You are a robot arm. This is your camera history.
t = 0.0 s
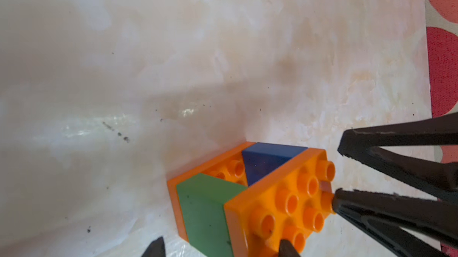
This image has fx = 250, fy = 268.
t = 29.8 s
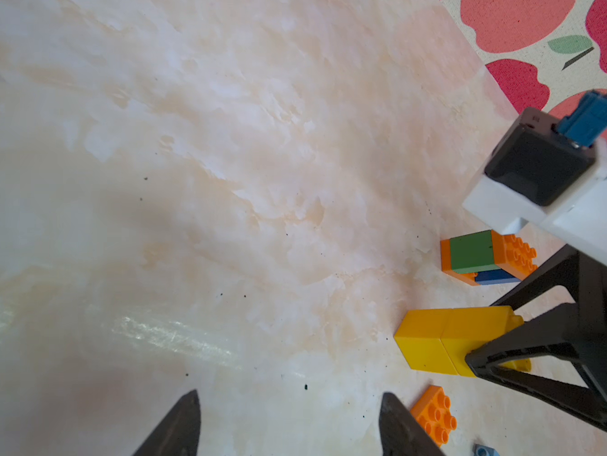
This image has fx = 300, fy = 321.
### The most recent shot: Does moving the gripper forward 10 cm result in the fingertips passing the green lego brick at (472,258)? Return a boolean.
False

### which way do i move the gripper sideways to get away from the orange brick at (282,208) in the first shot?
Left.

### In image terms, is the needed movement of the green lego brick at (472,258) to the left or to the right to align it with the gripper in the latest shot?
Left.

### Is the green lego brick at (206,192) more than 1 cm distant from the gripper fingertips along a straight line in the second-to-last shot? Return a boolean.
True

